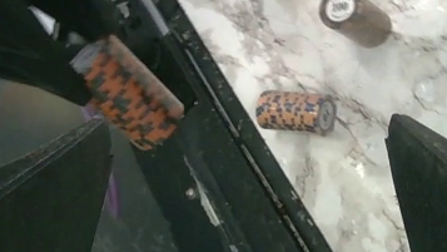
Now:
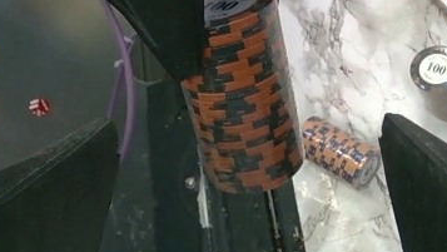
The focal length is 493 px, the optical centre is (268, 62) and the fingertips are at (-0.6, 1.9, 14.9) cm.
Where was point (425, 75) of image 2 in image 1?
[333, 17]
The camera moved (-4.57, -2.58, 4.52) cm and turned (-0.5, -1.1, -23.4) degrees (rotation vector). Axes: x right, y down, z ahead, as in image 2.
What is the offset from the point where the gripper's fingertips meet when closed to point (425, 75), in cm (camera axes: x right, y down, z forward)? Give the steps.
Match in image 1: (333, 17)
Lens distortion: small
With the camera's turn undone = (333, 17) rotated by (0.5, 1.1, 23.4) degrees = (356, 44)
Parallax in x = 356 - 425 = -69 px
Pixels from centre = 356 - 268 = 88 px
Depth = (focal length × move right - pixels from centre × move ahead) / parallax = (493 × (-4.57) - 88 × 4.52) / (-69) = (-2253.01 - 397.76) / (-69) = -2650.77 / (-69) = 38.4 cm
Right of the camera = (x - centre x) × depth / focal length = (425 - 268) × 38.4 / 493 = 12.2 cm
Down from the camera = (y - centre y) × depth / focal length = (75 - 62) × 38.4 / 493 = 1.0 cm
Offset = (right, down, depth) - fingertips = (12.2, 1.0, 38.4) - (-0.6, 1.9, 14.9) = (12.8, -0.9, 23.5) cm
Is that point where the fingertips would close? no
